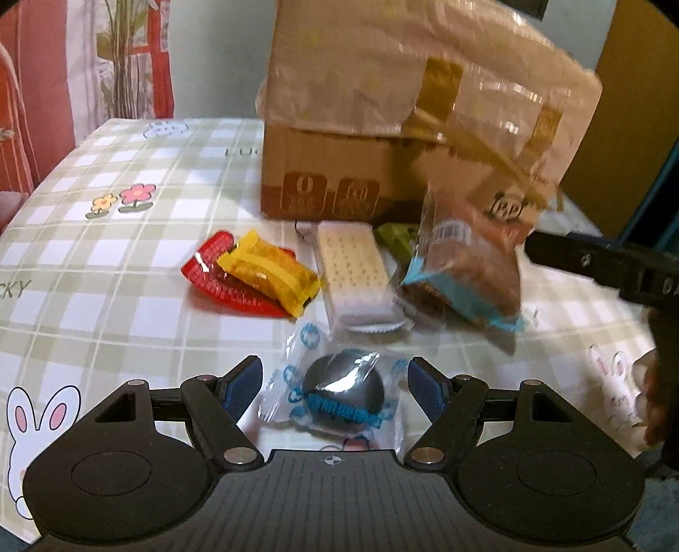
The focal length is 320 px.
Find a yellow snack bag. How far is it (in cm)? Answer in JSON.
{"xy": [258, 263], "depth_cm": 21.4}
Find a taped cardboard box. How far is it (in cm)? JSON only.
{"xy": [380, 98], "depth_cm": 19.3}
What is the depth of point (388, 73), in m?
0.178
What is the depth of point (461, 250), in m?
0.200
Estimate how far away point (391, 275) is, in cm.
25.5
